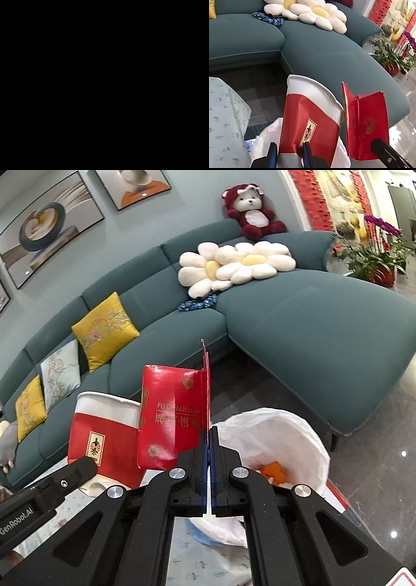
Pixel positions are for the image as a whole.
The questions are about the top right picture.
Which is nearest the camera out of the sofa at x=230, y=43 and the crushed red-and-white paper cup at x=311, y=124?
The crushed red-and-white paper cup sits closer.
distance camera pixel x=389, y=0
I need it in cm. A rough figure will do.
It's 155 cm away.
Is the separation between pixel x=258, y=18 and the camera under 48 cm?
No
